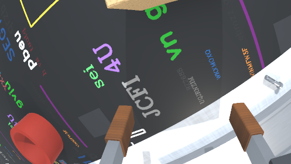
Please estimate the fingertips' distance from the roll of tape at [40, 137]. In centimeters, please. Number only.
23.0
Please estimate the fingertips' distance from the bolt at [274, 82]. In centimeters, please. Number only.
14.3
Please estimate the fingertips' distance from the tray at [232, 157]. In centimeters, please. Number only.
18.7
